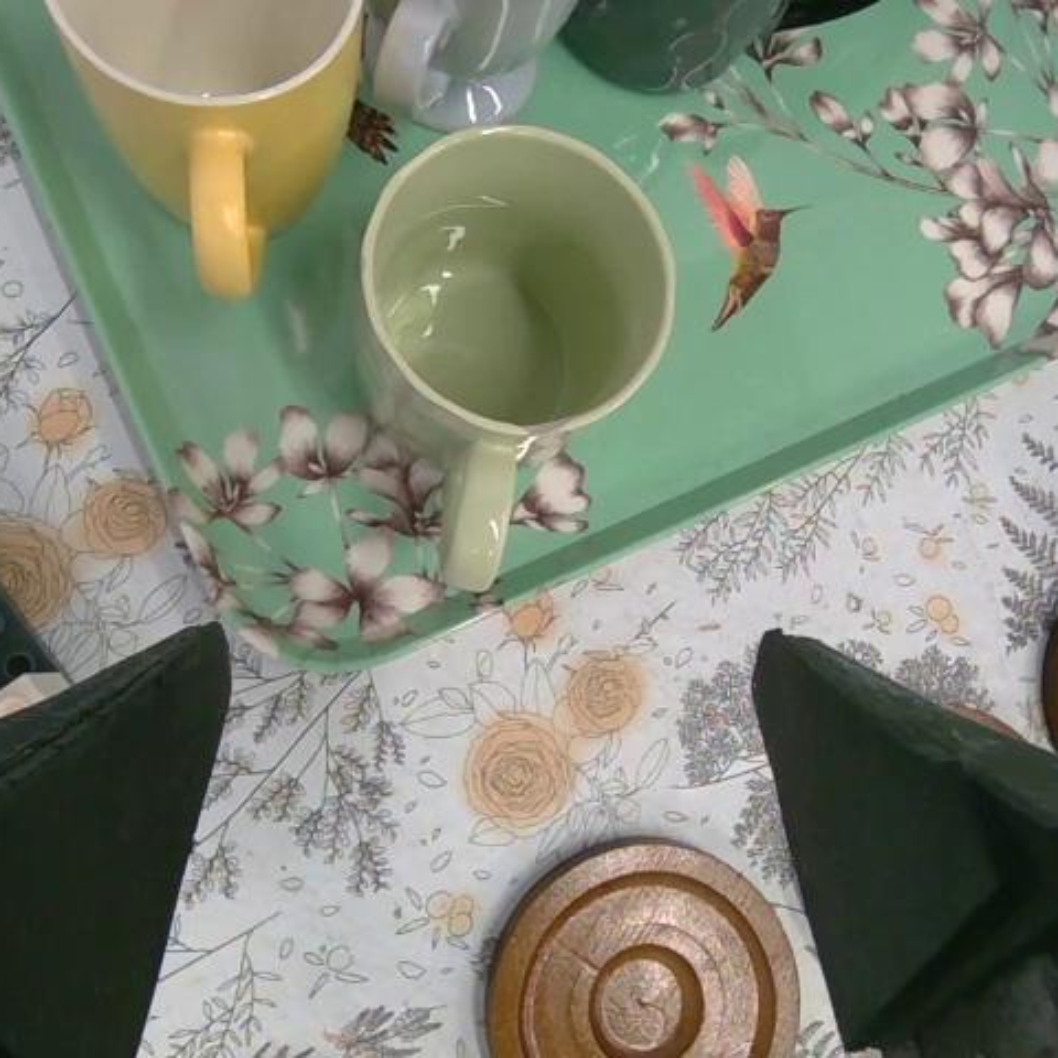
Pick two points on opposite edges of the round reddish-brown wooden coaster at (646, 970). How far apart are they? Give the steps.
Actual size ~ 10.4 cm
Edges: (499, 949), (790, 949)
Apparent size = 790 - 499 = 291 px
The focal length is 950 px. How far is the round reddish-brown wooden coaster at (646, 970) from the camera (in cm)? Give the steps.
Distance = focal length * actual size / apparent size = 950 * 10.4 / 291 = 34.0 cm
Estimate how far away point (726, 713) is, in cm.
35.0
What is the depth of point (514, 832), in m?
0.329
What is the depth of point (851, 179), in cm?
38.5
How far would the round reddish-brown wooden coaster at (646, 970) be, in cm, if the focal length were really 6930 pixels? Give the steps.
Distance = focal length * actual size / apparent size = 6930 * 10.4 / 291 = 247.7 cm
